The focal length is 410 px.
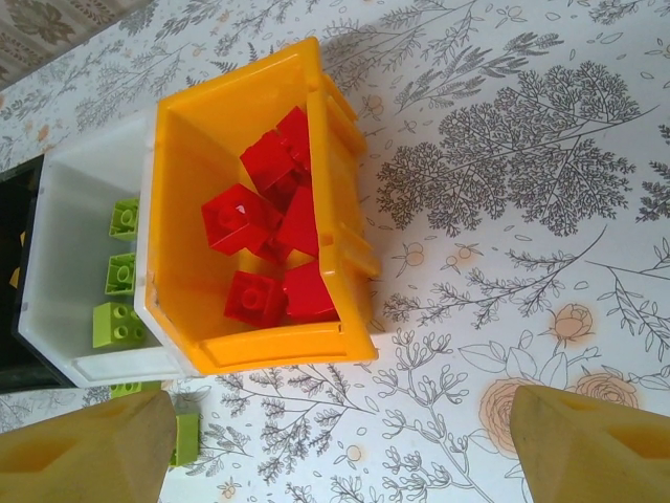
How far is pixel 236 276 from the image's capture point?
0.275m

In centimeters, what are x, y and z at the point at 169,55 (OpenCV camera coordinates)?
(-17.3, -20.0, 41.4)

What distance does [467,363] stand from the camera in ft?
0.754

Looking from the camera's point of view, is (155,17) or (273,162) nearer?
(273,162)

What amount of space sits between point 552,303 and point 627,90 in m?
0.128

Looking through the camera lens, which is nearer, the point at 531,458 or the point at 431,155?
the point at 531,458

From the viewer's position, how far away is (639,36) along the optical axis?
23.2cm

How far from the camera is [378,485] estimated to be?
23.4cm

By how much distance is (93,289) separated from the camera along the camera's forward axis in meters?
0.326

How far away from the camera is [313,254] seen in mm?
250

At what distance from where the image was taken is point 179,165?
26.7cm

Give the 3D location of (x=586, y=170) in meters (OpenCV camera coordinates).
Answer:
(0.140, -0.045, 0.227)

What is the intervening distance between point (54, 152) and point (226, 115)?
0.492ft

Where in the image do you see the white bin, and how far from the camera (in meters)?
[77,167], 0.324 meters

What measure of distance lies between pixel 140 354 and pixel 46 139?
1.153 ft

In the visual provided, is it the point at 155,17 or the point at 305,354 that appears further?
the point at 155,17

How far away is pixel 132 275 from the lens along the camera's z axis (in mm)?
329

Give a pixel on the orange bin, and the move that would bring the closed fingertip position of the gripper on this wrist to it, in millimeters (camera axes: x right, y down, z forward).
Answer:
(210, 135), offset (-92, -118, 198)

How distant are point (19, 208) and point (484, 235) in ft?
1.356
